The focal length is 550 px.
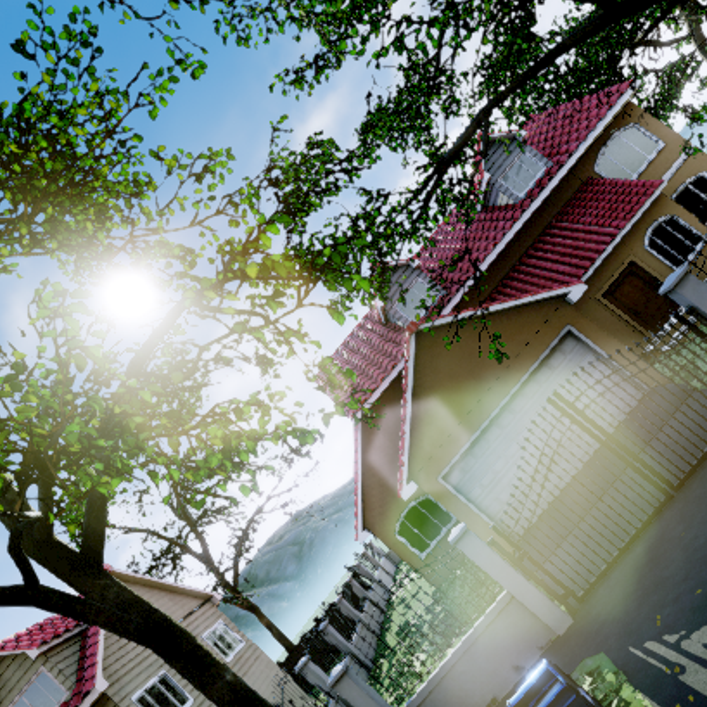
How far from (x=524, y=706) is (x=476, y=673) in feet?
13.0

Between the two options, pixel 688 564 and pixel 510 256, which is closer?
pixel 688 564

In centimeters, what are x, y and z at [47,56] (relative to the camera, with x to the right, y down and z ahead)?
(-367, -352, 713)

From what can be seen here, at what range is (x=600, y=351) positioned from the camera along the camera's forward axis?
13.9 metres

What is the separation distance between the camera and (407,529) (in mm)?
19648

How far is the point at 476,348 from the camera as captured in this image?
1438 centimetres

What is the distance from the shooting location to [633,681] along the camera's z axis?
6579mm

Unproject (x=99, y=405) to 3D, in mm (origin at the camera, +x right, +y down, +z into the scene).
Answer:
(-1575, 336, 3436)

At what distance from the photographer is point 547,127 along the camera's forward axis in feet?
77.7

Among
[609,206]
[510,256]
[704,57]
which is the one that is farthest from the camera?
[704,57]

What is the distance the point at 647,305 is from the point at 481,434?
7986mm

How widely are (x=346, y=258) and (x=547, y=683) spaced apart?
9.45 meters

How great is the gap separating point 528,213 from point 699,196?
606 centimetres

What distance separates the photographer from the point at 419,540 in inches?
769

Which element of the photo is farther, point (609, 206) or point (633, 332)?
point (609, 206)

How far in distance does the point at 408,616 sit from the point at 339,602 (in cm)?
357

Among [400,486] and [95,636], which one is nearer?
[400,486]

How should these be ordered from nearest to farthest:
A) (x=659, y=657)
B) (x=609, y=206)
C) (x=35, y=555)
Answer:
1. (x=659, y=657)
2. (x=35, y=555)
3. (x=609, y=206)

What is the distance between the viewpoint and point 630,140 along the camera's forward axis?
20833 mm

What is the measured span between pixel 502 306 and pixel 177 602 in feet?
53.9

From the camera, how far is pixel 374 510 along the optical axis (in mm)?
19875

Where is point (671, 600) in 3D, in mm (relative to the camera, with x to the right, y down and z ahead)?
(4365, 3395, 7198)

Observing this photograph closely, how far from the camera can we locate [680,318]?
984 centimetres
